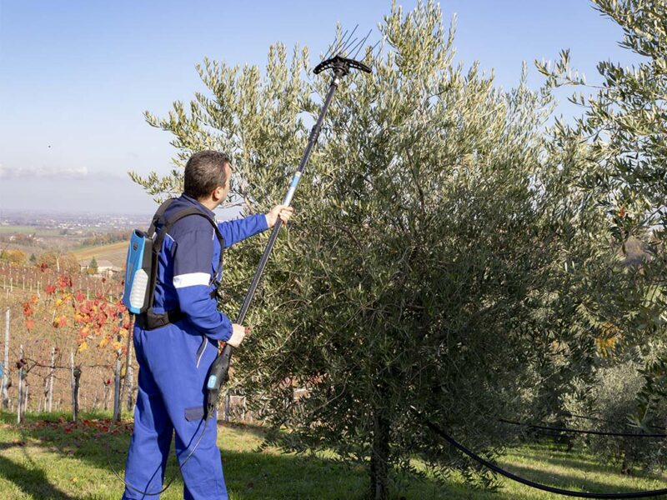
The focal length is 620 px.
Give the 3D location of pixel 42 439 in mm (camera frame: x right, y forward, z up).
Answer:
(-5185, 11070, -3385)

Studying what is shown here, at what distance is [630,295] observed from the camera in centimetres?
435

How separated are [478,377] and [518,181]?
2103 millimetres

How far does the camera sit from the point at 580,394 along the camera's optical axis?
761 cm

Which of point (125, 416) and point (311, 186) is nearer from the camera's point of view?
point (311, 186)

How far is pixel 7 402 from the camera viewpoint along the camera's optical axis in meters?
16.9

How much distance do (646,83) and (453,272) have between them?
2290 millimetres

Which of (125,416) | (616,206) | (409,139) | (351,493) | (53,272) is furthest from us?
(53,272)

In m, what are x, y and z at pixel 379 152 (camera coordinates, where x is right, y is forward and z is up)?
(0.49, 6.59, 1.04)

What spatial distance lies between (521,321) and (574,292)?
614 millimetres

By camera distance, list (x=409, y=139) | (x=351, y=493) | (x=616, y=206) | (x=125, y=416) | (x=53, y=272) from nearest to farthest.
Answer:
(x=616, y=206)
(x=409, y=139)
(x=351, y=493)
(x=125, y=416)
(x=53, y=272)

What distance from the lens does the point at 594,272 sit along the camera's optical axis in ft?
17.1

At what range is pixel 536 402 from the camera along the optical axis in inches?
312

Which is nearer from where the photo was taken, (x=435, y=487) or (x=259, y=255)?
(x=259, y=255)

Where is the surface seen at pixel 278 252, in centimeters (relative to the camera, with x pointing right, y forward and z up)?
(-55, 611, -2)

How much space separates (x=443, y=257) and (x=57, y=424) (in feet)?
32.4

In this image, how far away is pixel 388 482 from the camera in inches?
278

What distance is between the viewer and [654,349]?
4.87 m

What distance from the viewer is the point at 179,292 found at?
416 cm

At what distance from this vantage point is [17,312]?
35219 millimetres

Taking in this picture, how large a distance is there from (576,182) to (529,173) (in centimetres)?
147

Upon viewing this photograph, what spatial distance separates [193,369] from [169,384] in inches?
7.2
